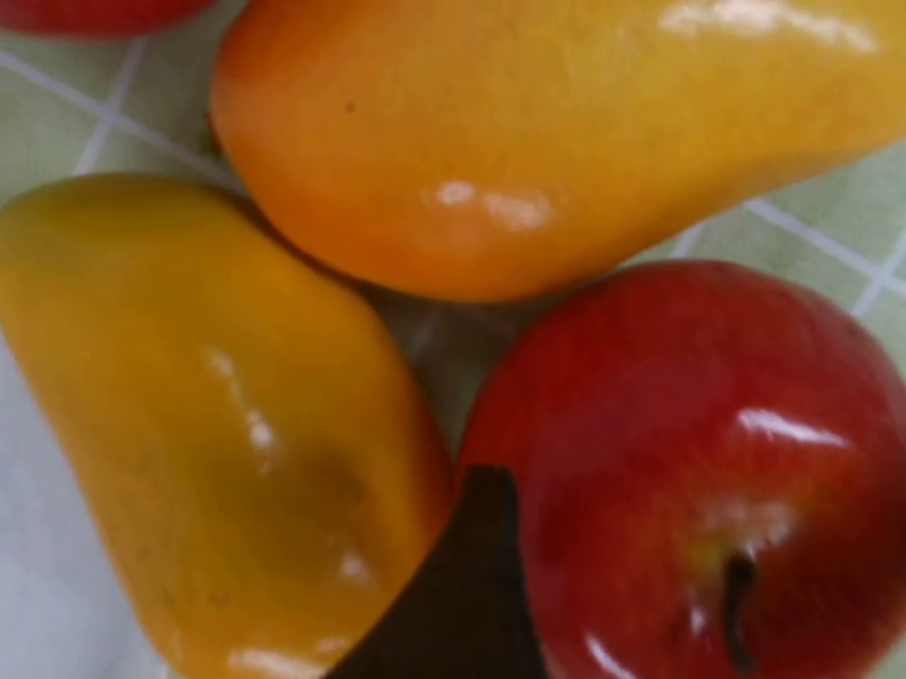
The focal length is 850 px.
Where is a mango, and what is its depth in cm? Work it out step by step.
Location: (214, 423)
Endpoints: (78, 479), (387, 334)
Size in the image = sqrt((387 - 78)^2 + (479 - 334)^2) = 341 px
True size ≈ 6.2 cm
Depth = focal length * true size / size in the image = 850 * 6.2 / 341 = 15.5 cm
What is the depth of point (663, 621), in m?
0.12
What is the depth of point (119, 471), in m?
0.15
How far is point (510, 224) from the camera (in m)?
0.13
